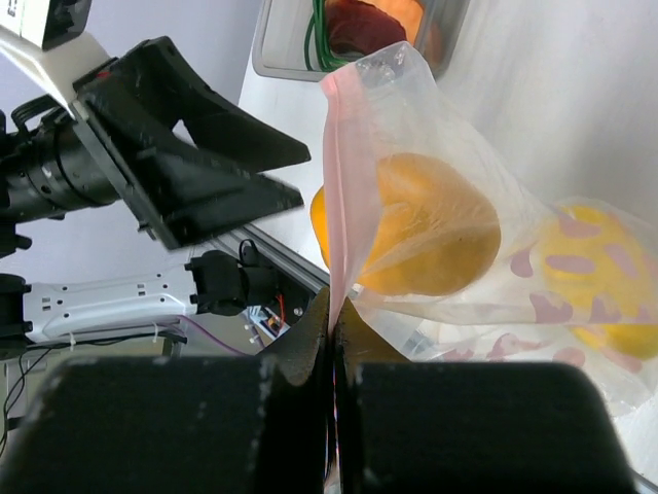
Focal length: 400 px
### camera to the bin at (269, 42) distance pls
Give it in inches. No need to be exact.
Around 22 inches.

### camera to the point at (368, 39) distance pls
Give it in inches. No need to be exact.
Around 17 inches.

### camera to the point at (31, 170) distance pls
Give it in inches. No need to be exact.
Around 9 inches.

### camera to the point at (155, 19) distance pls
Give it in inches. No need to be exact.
Around 28 inches.

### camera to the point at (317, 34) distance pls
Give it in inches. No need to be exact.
Around 18 inches.

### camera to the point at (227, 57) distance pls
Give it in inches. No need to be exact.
Around 32 inches.

